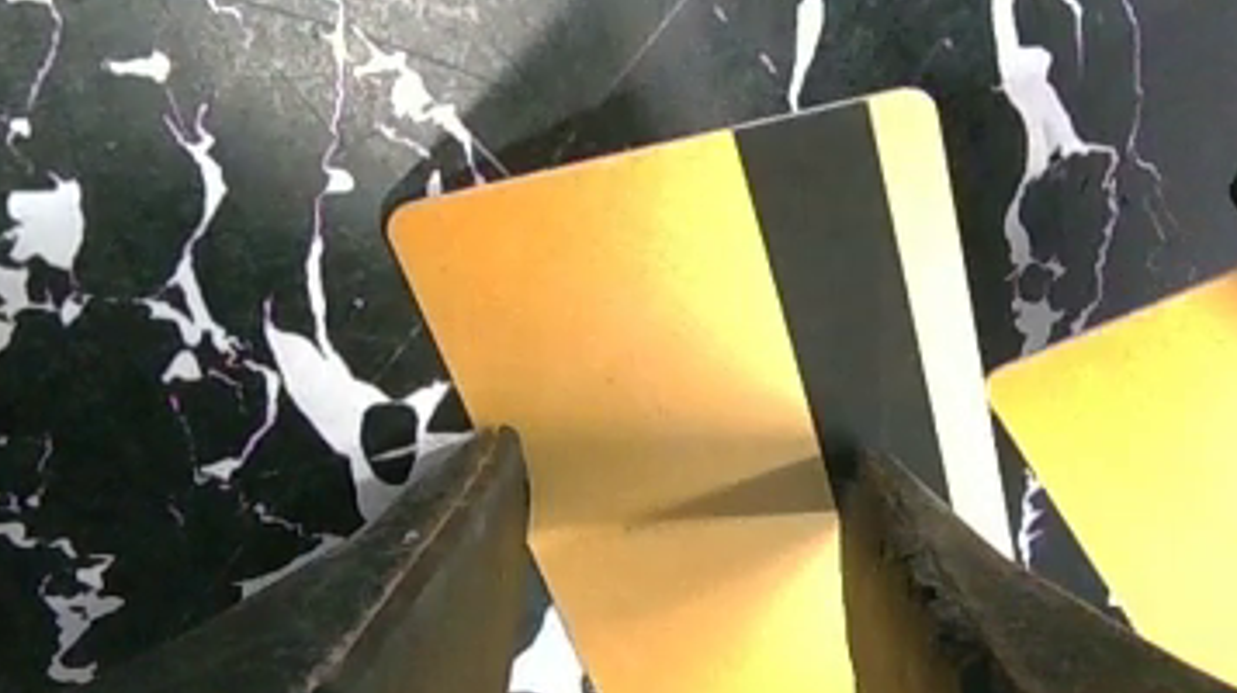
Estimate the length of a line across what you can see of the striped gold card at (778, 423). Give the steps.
Real size ≈ 4.9 cm
Opposite edges: (531, 480), (977, 378)
Size in the image = √((977 - 531)² + (480 - 378)²) = 458 px
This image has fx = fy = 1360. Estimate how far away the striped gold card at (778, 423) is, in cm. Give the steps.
Depth = focal length · real size / size in the image = 1360 · 4.9 / 458 = 14.6 cm
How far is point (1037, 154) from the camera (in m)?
0.188
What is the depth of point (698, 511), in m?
0.148
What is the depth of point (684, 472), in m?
0.146
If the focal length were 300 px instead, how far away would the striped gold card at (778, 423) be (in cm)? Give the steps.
Depth = focal length · real size / size in the image = 300 · 4.9 / 458 = 3.2 cm
